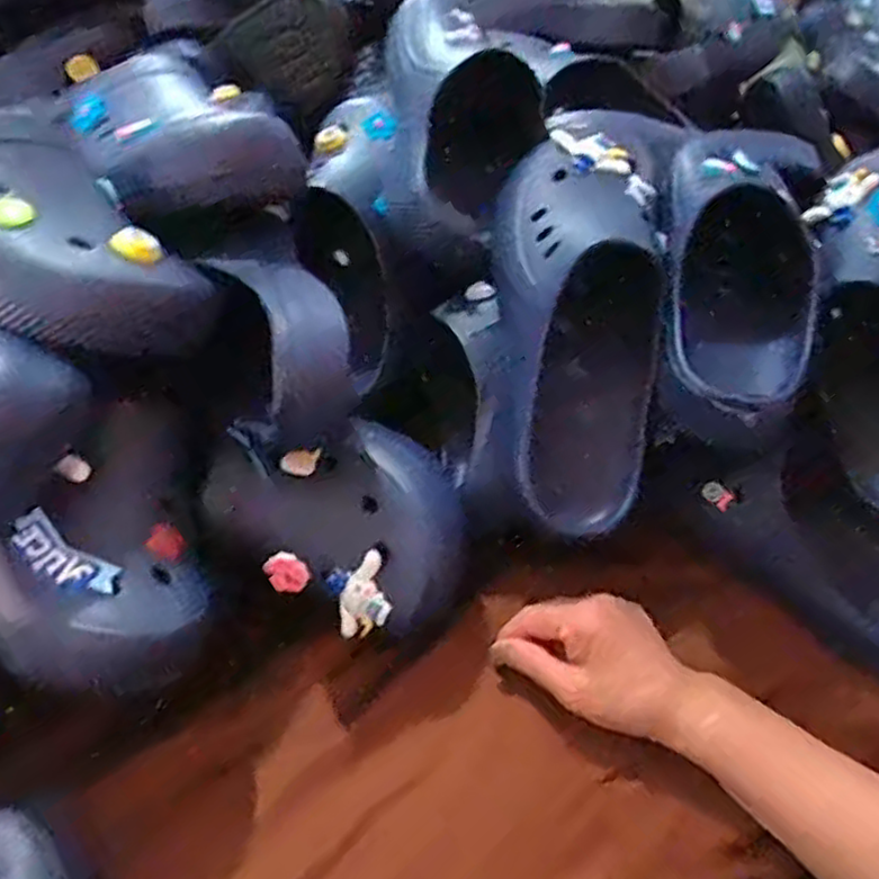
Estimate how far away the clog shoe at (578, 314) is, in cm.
50.3
